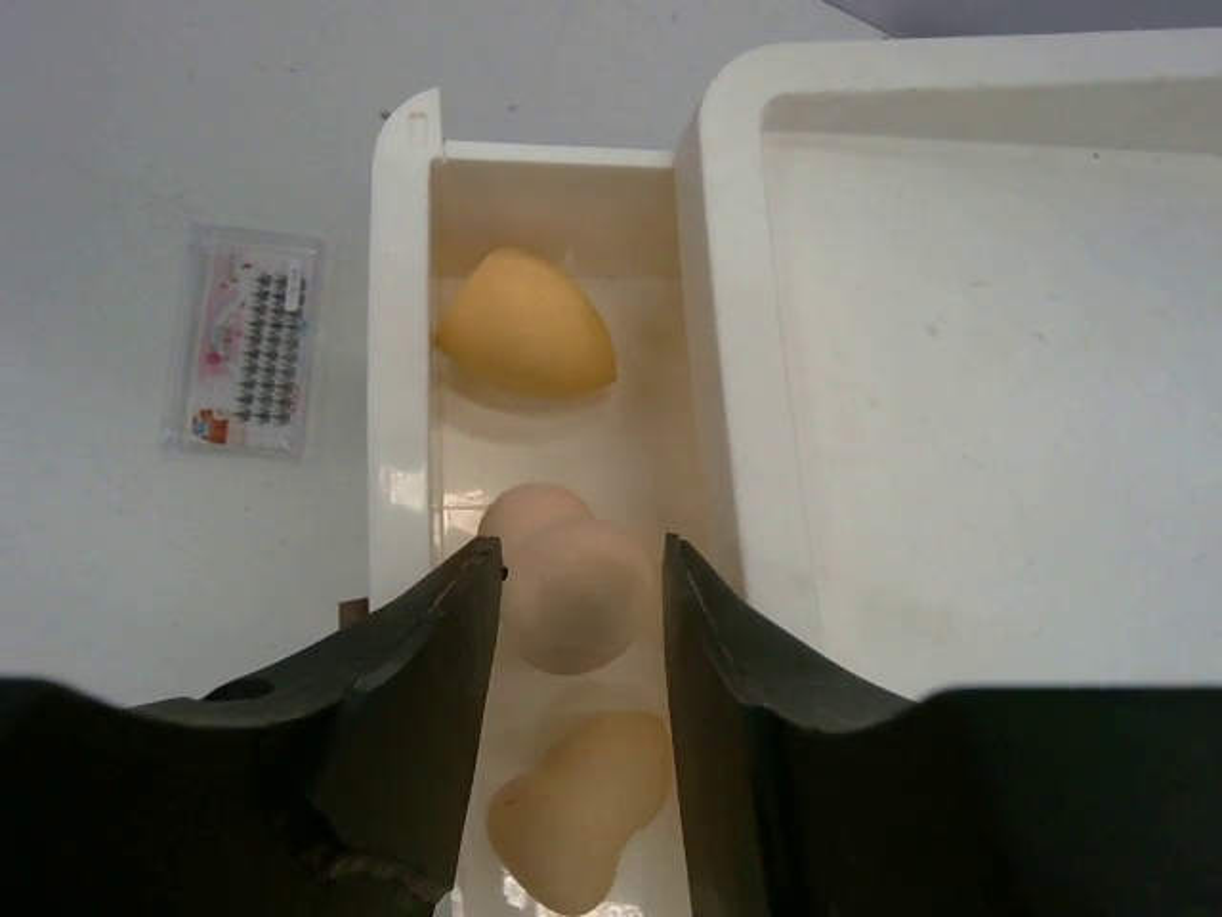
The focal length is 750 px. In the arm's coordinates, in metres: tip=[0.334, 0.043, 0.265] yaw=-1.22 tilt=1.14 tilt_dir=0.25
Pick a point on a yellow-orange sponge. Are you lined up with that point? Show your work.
Yellow-orange sponge: pixel (526, 325)
Spot straight below the gripper: (494, 613)
Offset right in the image: about -0.008 m (measured in the arm's xy plane; from this camera angle, the point appears right of the landing spot)
Offset up in the image: about 0.069 m
Image right, in the arm's axes = (cos(yaw), sin(yaw)) = (cos(-1.22), sin(-1.22)) = (0.344, -0.939)
Image up, in the arm's axes = (-sin(yaw), cos(yaw)) = (0.939, 0.344)
Move = offset right * image right + offset up * image up = -0.008 * (0.344, -0.939) + 0.069 * (0.939, 0.344) = (0.062, 0.031) m
Target = tip + move = (0.334, 0.043) + (0.062, 0.031) = (0.396, 0.074) m
Distance to move = sqrt(0.062^2 + 0.031^2) = 0.069 m
Lined up (within 0.02 m)? 0.069 >= 0.02, so no
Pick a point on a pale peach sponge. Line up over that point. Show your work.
Pale peach sponge: pixel (573, 812)
Spot straight below the gripper: (494, 613)
Offset right in the image: about 0.010 m
Offset up in the image: about -0.060 m
Image right, in the arm's axes = (cos(yaw), sin(yaw)) = (cos(-1.22), sin(-1.22)) = (0.344, -0.939)
Image up, in the arm's axes = (-sin(yaw), cos(yaw)) = (0.939, 0.344)
Move = offset right * image right + offset up * image up = 0.010 * (0.344, -0.939) + (-0.060) * (0.939, 0.344) = (-0.053, -0.030) m
Target = tip + move = (0.334, 0.043) + (-0.053, -0.030) = (0.281, 0.013) m
Distance to move = sqrt((-0.053)^2 + (-0.030)^2) = 0.061 m
Lined up to begin with (within 0.02 m)? 0.061 >= 0.02, so no
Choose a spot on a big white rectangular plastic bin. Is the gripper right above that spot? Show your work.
Big white rectangular plastic bin: pixel (955, 383)
Spot straight below the gripper: (494, 613)
Offset right in the image: about 0.096 m
Offset up in the image: about 0.047 m
Image right, in the arm's axes = (cos(yaw), sin(yaw)) = (cos(-1.22), sin(-1.22)) = (0.344, -0.939)
Image up, in the arm's axes = (-sin(yaw), cos(yaw)) = (0.939, 0.344)
Move = offset right * image right + offset up * image up = 0.096 * (0.344, -0.939) + 0.047 * (0.939, 0.344) = (0.077, -0.074) m
Target = tip + move = (0.334, 0.043) + (0.077, -0.074) = (0.411, -0.031) m
Distance to move = sqrt(0.077^2 + (-0.074)^2) = 0.107 m
Lined up (within 0.02 m)? 0.107 >= 0.02, so no
